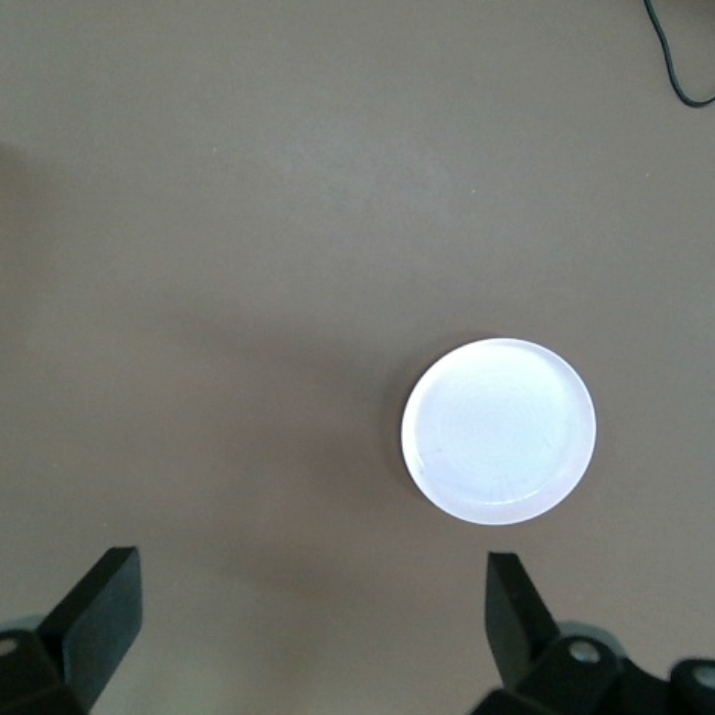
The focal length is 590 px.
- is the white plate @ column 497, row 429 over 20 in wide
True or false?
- false
